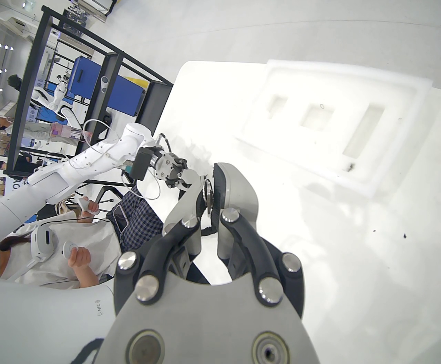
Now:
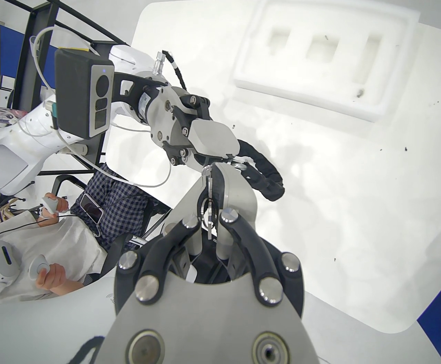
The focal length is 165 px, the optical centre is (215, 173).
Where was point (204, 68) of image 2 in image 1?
[218, 121]
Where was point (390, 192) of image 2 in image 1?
[379, 281]
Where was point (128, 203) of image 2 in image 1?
[147, 220]
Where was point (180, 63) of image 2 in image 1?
[201, 114]
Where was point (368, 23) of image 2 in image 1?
[370, 93]
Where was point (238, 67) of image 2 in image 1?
[239, 126]
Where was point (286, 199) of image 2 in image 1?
hidden
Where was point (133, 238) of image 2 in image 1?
hidden
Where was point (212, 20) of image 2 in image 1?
[229, 81]
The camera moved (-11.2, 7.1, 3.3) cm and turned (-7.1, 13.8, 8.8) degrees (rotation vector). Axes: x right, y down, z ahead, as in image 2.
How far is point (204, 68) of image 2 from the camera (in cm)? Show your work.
Same point in image 1: (218, 121)
Lens distortion: small
Without the rotation = (218, 121) rotated by (7.1, -13.8, -8.8) degrees = (166, 99)
Shift in x = 166 - 204 = -38 px
Pixels from centre = 166 - 215 = -49 px
Depth = (focal length * move right - pixels from centre * move ahead) / shift = (165 * (-11.2) - (-49) * 3.3) / (-38) = (-1848 - (-161.7)) / (-38) = -1686.3 / (-38) = 44.4 cm
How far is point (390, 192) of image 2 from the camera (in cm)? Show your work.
Same point in image 1: (379, 281)
Lens distortion: too large to triangulate
Estimated depth ~ 29.3 cm
